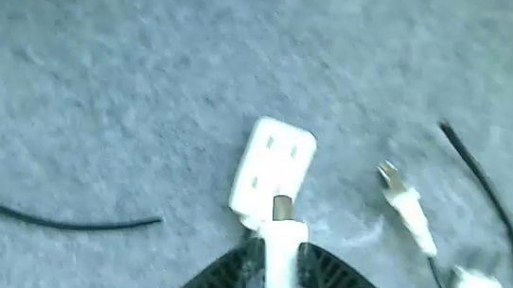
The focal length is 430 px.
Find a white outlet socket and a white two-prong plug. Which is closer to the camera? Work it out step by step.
White outlet socket: pixel (274, 167), depth ≈ 21.0 cm
White two-prong plug: pixel (278, 276), depth ≈ 12.5 cm
Comparison: 12.5 < 21.0
Closer to the camera: white two-prong plug
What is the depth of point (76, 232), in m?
0.231
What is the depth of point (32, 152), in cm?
22.3
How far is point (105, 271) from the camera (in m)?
0.235
